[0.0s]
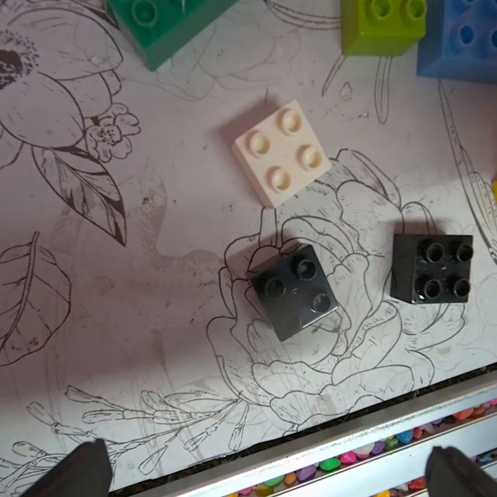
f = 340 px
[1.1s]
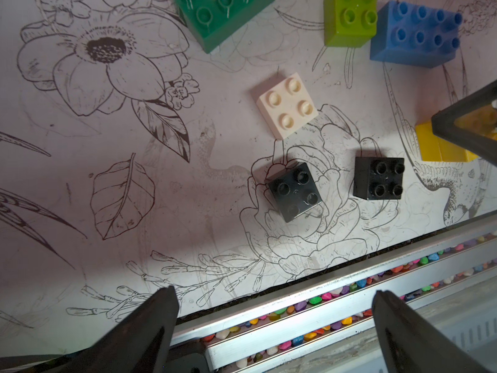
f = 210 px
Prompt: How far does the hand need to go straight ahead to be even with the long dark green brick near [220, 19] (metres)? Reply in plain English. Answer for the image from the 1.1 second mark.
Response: Moving straight along its axis, the tool tip reaches the level of the long dark green brick near [220, 19] after 0.096 m.

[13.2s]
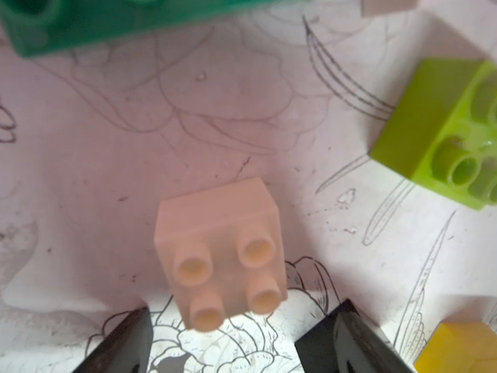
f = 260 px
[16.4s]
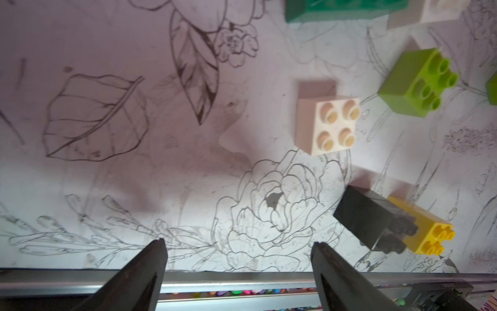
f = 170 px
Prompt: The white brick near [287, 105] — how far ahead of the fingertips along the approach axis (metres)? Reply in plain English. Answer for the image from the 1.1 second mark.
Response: The fingertips would come level with the white brick near [287, 105] after a forward move of 0.088 m.

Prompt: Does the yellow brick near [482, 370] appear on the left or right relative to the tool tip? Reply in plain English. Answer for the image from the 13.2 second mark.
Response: Compared with the jaws, the yellow brick near [482, 370] is off to the right.

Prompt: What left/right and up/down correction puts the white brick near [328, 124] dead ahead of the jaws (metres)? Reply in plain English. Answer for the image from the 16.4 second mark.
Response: To line the gripper up with the white brick near [328, 124], it should move 0.053 m right and 0.054 m up.

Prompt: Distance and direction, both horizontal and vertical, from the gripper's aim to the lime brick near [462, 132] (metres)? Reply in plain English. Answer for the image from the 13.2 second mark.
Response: You point straight at the lime brick near [462, 132] after moving 0.056 m right and 0.068 m up.

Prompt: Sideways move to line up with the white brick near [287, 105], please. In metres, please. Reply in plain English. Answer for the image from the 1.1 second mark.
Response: Compared with the fingertips, the white brick near [287, 105] sits off to the side by 0.006 m right.

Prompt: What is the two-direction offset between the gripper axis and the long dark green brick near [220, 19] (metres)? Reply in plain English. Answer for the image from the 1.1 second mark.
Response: Aiming the tool tip at the long dark green brick near [220, 19] without moving forward requires 0.035 m left and 0.114 m up.

